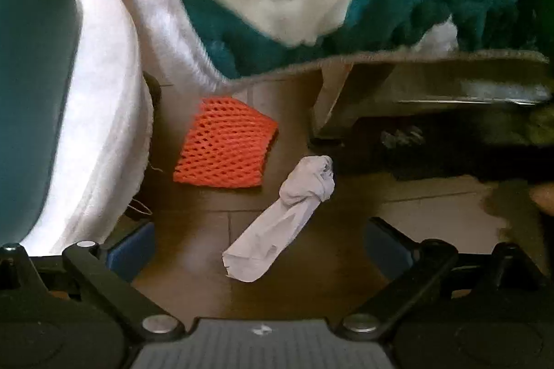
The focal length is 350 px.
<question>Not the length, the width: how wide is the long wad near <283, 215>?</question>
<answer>3.8 cm.</answer>
